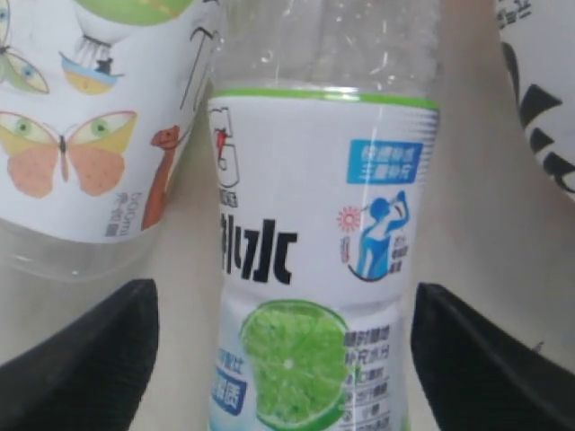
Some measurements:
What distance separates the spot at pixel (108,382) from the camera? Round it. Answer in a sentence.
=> That's 9cm.
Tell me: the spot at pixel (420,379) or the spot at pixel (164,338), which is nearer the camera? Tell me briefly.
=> Should be the spot at pixel (420,379).
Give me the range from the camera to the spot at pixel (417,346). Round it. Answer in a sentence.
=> The depth is 12cm.
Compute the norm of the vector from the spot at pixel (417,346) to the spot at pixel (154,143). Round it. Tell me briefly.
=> Best guess: 9cm.
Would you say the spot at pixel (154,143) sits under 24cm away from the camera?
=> yes
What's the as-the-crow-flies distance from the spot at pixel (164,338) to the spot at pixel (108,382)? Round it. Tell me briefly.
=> Roughly 10cm in a straight line.
